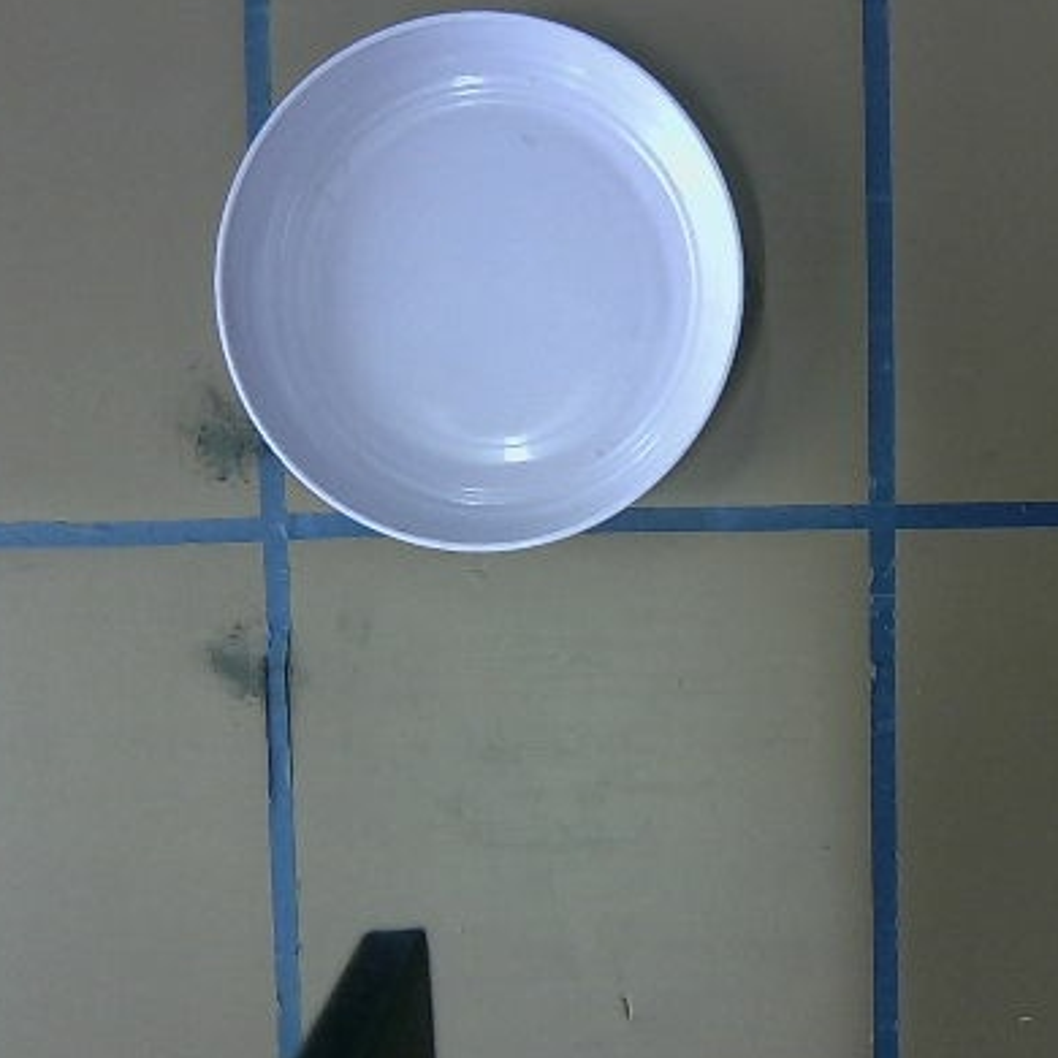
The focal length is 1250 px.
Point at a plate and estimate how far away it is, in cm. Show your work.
Pixel: (478, 242)
Edges: (478, 12), (478, 549)
Apparent size = 549 - 12 = 537 px
Physical size ≈ 19.8 cm
Depth = focal length · physical size / apparent size = 1250 · 19.8 / 537 = 46.1 cm
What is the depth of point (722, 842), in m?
0.494
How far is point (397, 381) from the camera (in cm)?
49.1
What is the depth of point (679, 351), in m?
0.477
